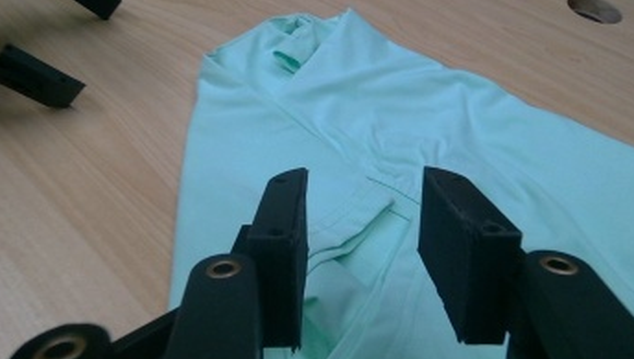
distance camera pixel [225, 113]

10 in

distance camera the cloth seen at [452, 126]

10 in

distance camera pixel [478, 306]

3 in

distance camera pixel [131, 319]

7 in

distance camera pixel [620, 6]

15 in

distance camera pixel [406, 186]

9 in

